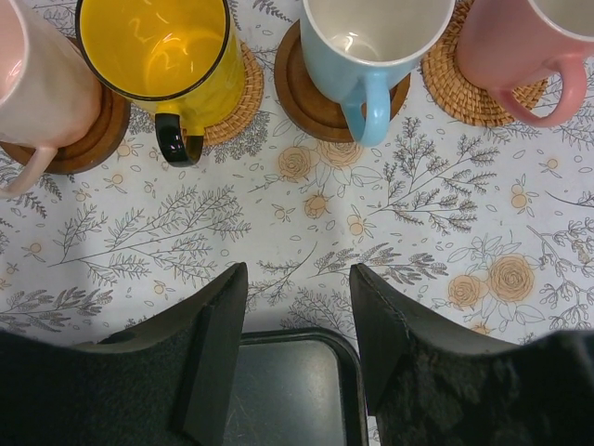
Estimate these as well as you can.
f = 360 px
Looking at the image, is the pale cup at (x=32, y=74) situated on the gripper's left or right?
Looks like left.
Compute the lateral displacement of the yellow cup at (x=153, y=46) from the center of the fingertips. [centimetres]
About 11.2 centimetres left.
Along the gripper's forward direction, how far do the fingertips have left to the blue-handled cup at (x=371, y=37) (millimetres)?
205 millimetres in the pointing direction.
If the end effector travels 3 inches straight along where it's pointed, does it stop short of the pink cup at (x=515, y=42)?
yes
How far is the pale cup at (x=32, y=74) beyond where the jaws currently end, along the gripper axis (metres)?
Roughly 0.117 metres ahead of the tips.
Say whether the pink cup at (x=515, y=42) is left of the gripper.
no
